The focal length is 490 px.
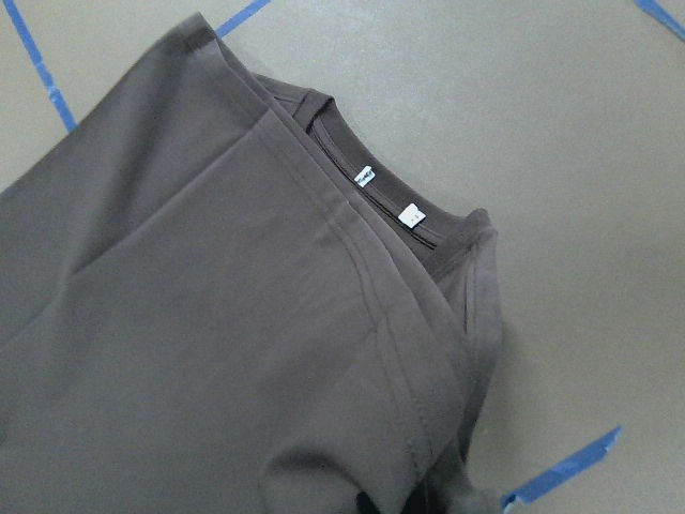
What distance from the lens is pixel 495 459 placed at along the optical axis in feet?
0.937

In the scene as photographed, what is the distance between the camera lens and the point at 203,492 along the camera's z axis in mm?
300

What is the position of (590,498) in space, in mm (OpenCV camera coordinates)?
(135, 134, 271)

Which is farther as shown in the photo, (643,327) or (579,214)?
(579,214)

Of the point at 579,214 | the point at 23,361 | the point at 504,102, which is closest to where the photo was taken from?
the point at 579,214

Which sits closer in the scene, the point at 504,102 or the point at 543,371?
the point at 543,371

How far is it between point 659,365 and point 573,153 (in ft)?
0.442

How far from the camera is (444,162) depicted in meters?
0.329

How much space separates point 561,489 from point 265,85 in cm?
32.9

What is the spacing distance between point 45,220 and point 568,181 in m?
0.386

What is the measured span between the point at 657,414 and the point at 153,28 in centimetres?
45.4

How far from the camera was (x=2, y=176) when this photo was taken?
1.369 ft

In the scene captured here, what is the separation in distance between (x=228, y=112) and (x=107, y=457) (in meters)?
0.255

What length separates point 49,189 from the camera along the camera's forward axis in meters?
0.397

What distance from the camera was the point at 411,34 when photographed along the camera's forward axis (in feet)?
1.164

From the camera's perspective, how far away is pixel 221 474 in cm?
30.1

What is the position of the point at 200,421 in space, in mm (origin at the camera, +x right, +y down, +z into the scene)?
(-92, 106, 317)

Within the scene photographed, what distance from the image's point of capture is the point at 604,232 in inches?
11.73

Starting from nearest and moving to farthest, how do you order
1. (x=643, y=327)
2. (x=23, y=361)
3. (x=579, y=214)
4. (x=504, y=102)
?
(x=643, y=327)
(x=579, y=214)
(x=504, y=102)
(x=23, y=361)

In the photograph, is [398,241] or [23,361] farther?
[23,361]

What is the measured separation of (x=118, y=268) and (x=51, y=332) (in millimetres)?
68

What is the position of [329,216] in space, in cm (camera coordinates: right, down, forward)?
(-1.0, -2.6, 33.5)

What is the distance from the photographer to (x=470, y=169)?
324 mm
